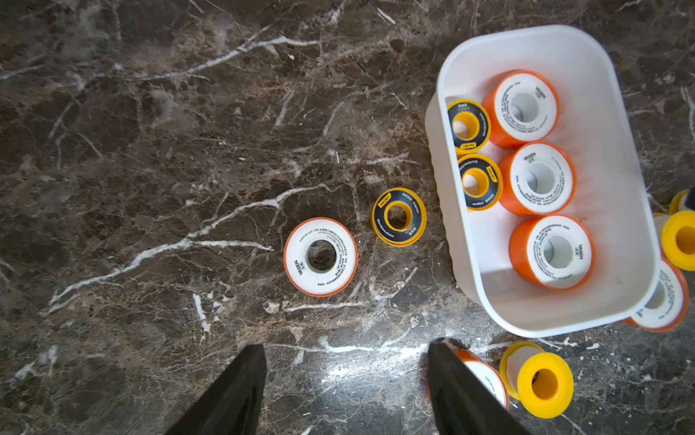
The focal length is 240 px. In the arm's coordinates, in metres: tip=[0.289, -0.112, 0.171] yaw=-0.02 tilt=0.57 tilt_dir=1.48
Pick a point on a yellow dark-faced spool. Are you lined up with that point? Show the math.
Yellow dark-faced spool: at (399, 197)
Spot straight below the gripper: (338, 289)
Offset right in the image ≈ 0.062 m
Offset up in the image ≈ 0.085 m
Image right, in the arm's axes = (cos(yaw), sin(yaw)) = (cos(-0.02), sin(-0.02)) = (1.000, -0.020)
Image up, in the arm's axes = (-sin(yaw), cos(yaw)) = (0.020, 1.000)
Move = offset right × image right + offset up × image up = 0.062 × (1.000, -0.020) + 0.085 × (0.020, 1.000) = (0.064, 0.084) m
New position = tip + move = (0.289, -0.112) + (0.064, 0.084) = (0.353, -0.028) m
Length of the move = √(0.064² + 0.084²) = 0.106 m
Lined up (within 0.02 m)? 0.106 ≥ 0.02, so no
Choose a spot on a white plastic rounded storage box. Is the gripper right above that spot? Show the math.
White plastic rounded storage box: at (558, 52)
Spot straight below the gripper: (338, 289)
Offset right in the image ≈ 0.213 m
Offset up in the image ≈ 0.213 m
Image right, in the arm's axes = (cos(yaw), sin(yaw)) = (cos(-0.02), sin(-0.02)) = (1.000, -0.020)
Image up, in the arm's axes = (-sin(yaw), cos(yaw)) = (0.020, 1.000)
Move = offset right × image right + offset up × image up = 0.213 × (1.000, -0.020) + 0.213 × (0.020, 1.000) = (0.217, 0.209) m
New position = tip + move = (0.289, -0.112) + (0.217, 0.209) = (0.506, 0.097) m
Length of the move = √(0.217² + 0.209²) = 0.301 m
Lined up (within 0.02 m)? 0.301 ≥ 0.02, so no
